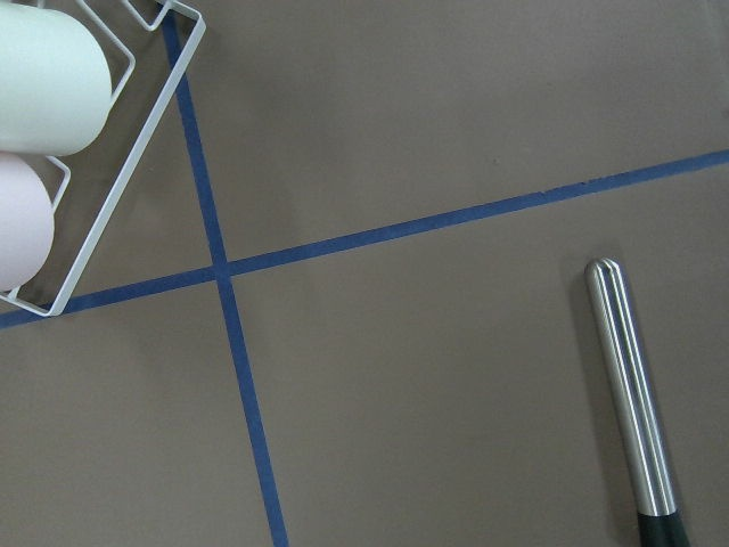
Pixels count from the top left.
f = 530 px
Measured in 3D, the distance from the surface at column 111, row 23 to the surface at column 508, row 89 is 0.284 meters.
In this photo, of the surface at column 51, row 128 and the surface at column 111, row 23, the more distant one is the surface at column 111, row 23.
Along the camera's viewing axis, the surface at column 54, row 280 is 0.352 meters out.
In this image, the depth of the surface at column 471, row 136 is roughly 0.380 meters.
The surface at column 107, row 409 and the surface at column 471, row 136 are 0.312 meters apart.
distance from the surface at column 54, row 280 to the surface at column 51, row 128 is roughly 0.133 meters
